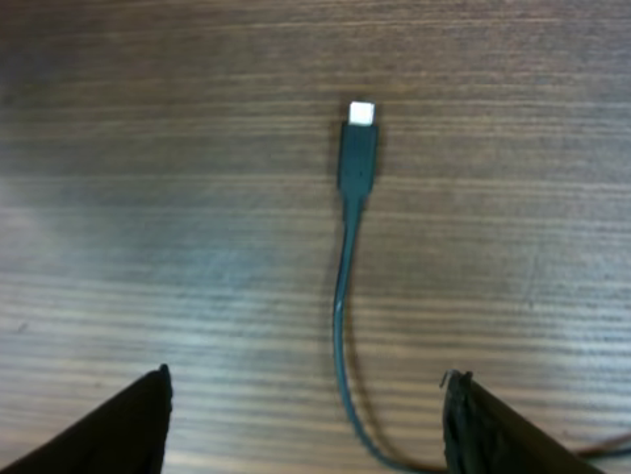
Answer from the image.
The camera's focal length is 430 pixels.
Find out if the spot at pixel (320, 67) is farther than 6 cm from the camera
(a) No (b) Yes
b
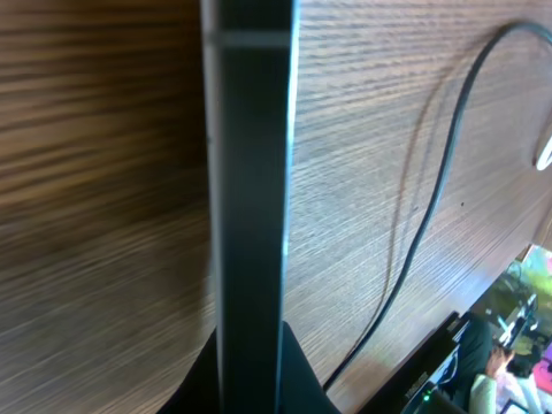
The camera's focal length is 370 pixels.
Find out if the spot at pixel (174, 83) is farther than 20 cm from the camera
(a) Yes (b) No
b
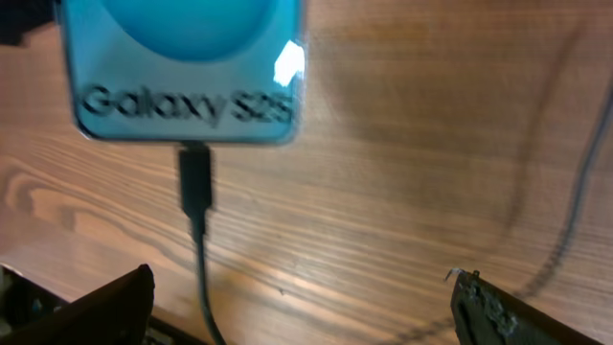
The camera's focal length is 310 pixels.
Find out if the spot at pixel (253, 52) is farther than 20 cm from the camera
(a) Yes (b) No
b
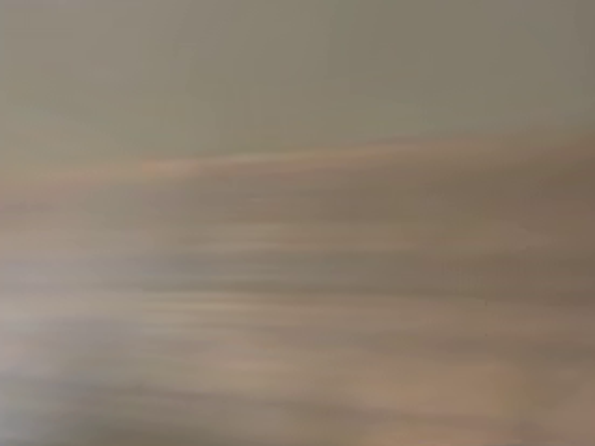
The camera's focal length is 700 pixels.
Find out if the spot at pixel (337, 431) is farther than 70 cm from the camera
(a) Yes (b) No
b
